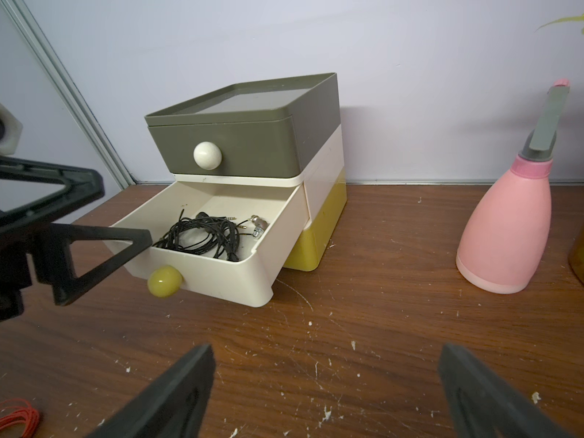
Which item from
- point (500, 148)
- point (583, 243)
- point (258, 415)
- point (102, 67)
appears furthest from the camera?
point (102, 67)

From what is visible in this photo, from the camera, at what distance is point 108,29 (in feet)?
1.854

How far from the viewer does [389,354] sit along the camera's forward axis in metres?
0.255

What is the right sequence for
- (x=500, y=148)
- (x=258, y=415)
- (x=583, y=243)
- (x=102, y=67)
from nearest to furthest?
(x=258, y=415) < (x=583, y=243) < (x=500, y=148) < (x=102, y=67)

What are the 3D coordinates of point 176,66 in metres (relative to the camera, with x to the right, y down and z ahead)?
(-0.244, -0.307, 0.560)

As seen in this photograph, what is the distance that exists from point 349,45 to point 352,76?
46mm

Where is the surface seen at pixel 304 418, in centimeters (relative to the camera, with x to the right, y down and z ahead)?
(1.3, 17.6, 23.0)

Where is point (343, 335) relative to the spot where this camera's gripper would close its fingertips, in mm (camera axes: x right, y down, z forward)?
(52, 78, 190)

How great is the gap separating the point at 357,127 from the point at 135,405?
1.669 ft

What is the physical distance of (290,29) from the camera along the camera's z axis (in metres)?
0.446

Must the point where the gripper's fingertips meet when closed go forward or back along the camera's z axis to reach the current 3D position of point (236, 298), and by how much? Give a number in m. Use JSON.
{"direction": "forward", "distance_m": 0.158}

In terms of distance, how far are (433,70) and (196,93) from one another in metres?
0.492

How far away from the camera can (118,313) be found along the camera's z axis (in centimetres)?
40.4

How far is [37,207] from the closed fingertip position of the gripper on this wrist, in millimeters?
179

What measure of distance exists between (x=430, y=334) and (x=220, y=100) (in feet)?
1.405

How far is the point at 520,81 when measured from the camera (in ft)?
1.199

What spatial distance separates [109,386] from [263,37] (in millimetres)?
547

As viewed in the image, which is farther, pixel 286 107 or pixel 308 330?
pixel 308 330

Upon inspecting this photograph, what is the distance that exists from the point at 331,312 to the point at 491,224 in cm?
20.8

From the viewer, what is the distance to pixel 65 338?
388 mm

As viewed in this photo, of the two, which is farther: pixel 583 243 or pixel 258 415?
pixel 583 243

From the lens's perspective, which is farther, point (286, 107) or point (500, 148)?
point (500, 148)

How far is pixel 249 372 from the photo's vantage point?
27.9 centimetres

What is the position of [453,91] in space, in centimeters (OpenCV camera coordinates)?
(28.6, -20.9, 40.5)

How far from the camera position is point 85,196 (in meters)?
0.170

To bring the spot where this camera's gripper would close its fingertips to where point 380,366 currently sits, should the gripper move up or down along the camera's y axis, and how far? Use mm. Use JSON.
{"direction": "down", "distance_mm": 93}

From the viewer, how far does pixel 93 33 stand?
0.582m
